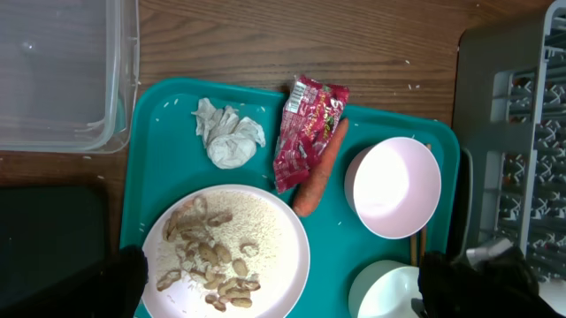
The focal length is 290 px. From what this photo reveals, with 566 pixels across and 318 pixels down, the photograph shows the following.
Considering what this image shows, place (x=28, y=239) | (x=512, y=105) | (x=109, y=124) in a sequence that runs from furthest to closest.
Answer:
1. (x=512, y=105)
2. (x=28, y=239)
3. (x=109, y=124)

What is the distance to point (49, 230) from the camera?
281mm

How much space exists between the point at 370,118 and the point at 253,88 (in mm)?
154

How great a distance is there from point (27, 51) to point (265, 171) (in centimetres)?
26.2

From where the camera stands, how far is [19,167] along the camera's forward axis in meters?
0.28

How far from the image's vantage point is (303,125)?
322 mm

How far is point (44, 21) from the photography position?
0.27 m

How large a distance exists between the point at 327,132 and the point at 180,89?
0.17 meters

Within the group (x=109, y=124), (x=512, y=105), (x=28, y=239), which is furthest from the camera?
(x=512, y=105)

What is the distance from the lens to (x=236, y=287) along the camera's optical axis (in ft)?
1.09

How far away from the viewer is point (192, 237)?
1.018 ft

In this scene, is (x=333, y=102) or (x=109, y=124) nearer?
(x=109, y=124)

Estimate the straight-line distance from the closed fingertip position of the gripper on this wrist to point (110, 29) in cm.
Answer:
20.4

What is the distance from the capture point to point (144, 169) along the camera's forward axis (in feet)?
1.00

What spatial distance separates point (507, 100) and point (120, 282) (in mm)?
421

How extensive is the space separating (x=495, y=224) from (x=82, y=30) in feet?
1.70

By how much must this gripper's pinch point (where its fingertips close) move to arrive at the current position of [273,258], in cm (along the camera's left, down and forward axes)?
(1.0, 8.3, 24.4)

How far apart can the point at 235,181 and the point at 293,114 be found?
0.329 ft

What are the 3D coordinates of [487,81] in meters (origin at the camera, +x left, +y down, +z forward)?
(-0.259, -0.099, 0.359)

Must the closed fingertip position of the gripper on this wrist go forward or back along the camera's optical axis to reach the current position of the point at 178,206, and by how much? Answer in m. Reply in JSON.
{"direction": "forward", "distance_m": 0.207}

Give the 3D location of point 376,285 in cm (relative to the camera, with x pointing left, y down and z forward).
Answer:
(-12.3, 16.7, 37.8)

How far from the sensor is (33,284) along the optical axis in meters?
0.28

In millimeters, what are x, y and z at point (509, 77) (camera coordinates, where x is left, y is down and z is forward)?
(-267, -97, 334)

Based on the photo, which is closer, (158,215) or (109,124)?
(109,124)

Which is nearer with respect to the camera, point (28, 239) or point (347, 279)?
point (28, 239)

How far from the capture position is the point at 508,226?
0.34m

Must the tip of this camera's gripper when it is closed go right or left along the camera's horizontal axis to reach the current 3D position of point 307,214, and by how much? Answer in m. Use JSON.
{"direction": "right", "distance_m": 0.029}
